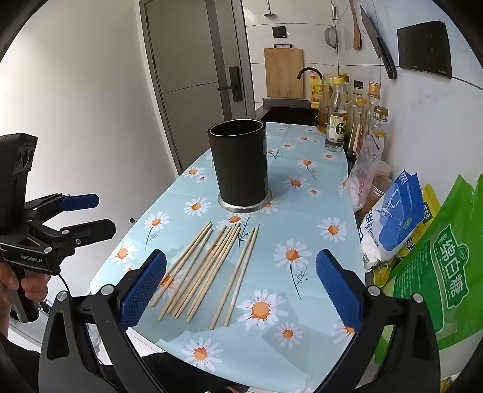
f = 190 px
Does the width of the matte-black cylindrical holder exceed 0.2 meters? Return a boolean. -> False
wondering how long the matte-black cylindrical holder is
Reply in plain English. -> About 0.191 meters, I think.
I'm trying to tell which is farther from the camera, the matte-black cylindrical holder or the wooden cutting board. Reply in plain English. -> The more distant is the wooden cutting board.
